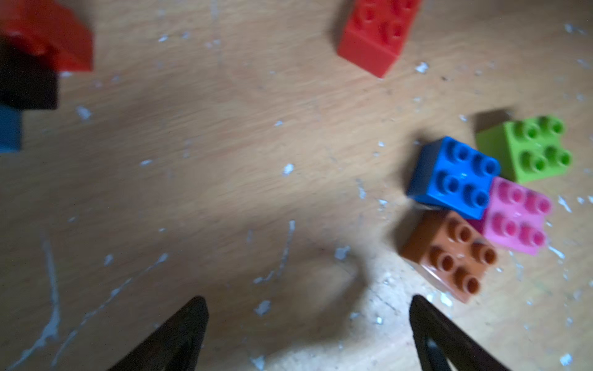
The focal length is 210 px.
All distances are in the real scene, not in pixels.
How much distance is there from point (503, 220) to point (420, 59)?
9.7cm

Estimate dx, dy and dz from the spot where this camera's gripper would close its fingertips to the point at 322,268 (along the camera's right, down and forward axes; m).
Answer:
(0.010, -0.009, 0.018)

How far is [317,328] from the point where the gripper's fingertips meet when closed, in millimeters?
27

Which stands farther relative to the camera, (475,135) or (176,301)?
(475,135)

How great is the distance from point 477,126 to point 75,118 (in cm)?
22.6

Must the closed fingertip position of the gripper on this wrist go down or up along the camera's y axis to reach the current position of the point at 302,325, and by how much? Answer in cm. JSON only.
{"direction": "down", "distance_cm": 1.8}

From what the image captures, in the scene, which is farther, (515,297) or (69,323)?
(515,297)

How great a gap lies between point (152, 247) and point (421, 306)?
12.8cm

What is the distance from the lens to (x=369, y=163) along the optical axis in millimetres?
121

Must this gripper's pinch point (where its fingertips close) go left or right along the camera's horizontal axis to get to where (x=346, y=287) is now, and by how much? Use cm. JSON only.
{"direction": "right", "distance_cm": 2.4}

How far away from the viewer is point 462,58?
0.437 feet

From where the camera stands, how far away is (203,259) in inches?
4.20

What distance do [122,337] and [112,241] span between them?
4.3 centimetres

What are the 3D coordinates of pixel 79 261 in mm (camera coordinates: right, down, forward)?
(-108, 33, 100)

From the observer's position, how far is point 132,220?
104 millimetres

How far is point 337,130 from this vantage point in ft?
0.393

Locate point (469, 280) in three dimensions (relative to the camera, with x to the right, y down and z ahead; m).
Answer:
(0.083, 0.043, 0.103)

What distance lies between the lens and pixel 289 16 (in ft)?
0.397

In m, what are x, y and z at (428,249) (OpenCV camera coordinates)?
(0.062, 0.029, 0.103)

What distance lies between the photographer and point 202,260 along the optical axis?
107 mm

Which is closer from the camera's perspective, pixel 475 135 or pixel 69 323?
pixel 69 323

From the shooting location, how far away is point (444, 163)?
0.345 ft

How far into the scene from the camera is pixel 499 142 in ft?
0.379

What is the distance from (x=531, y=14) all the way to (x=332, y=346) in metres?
0.239

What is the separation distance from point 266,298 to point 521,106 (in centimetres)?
19.5
